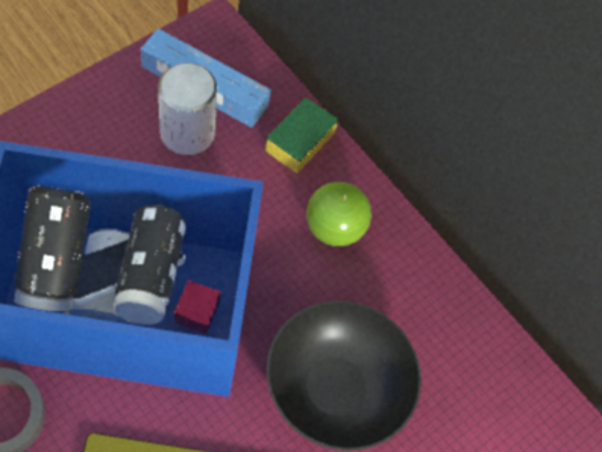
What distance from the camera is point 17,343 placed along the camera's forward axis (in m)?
0.93

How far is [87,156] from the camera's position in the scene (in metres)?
0.95

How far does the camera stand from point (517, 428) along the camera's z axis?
1.04 metres

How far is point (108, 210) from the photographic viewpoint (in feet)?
3.41

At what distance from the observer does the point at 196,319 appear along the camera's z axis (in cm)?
101.4

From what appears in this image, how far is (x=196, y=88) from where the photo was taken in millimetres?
1076

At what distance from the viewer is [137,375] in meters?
0.98

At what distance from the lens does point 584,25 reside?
82.8 centimetres

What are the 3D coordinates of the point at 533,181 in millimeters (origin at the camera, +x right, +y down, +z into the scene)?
(260, -50, 1007)

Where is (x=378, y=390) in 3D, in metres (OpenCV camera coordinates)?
(0.091, 0.197, 1.036)
